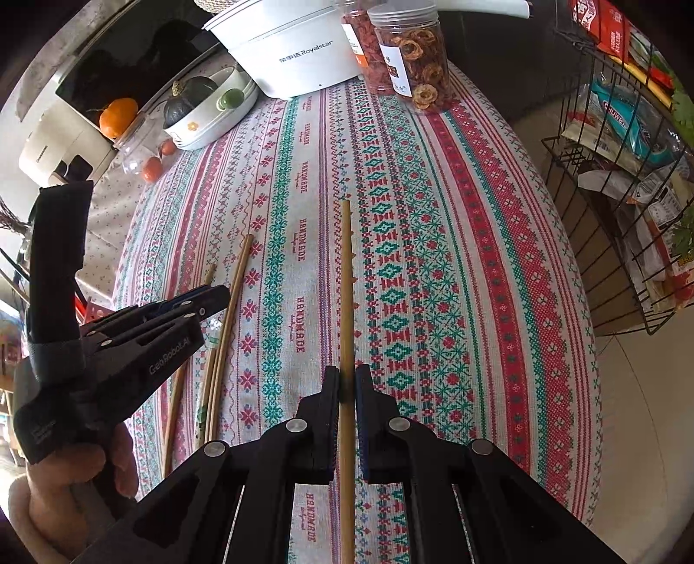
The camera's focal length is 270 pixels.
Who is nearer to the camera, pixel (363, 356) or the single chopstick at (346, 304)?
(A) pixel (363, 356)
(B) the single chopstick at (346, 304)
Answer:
B
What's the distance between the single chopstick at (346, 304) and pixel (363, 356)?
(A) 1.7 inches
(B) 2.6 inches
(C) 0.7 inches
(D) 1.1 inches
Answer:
A
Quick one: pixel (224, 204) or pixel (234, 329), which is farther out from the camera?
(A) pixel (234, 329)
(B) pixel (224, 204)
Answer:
B
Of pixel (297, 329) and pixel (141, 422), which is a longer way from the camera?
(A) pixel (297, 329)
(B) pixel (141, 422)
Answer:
B
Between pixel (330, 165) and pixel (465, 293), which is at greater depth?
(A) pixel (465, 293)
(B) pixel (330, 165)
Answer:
B
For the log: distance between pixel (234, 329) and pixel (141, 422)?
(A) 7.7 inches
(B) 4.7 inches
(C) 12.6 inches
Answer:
A
